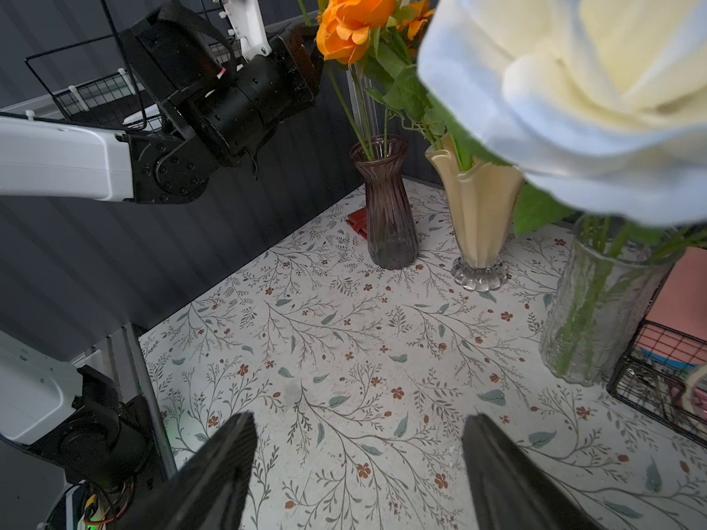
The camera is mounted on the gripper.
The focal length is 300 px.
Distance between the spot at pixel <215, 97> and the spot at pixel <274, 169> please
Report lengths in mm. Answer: approx. 448 millimeters
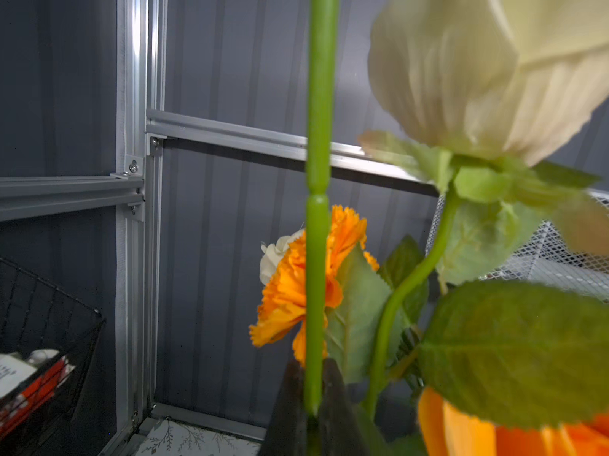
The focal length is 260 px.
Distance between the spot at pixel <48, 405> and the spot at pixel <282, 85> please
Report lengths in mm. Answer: approx. 357 millimeters
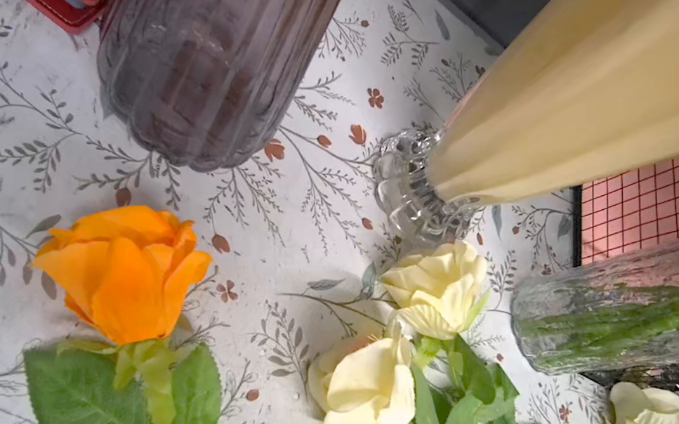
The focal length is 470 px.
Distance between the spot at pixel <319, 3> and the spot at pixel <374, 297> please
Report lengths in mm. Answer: approx. 177 millimeters
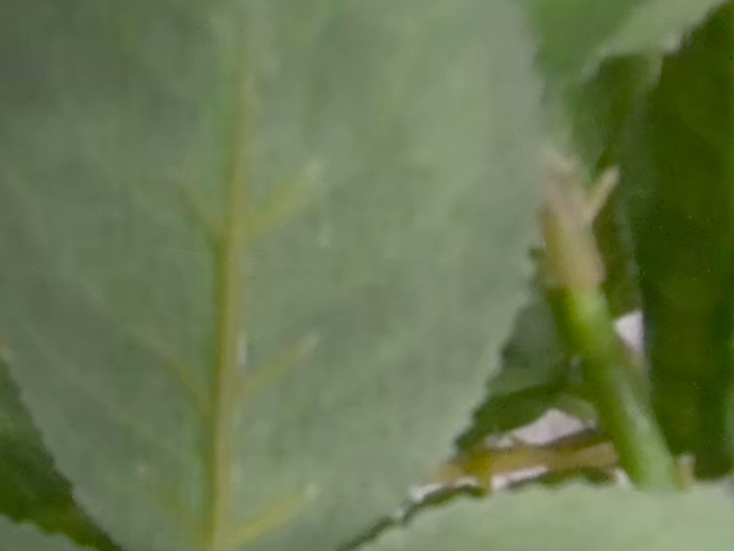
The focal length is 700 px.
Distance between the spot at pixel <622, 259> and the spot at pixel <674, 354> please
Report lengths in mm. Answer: approx. 13 millimeters
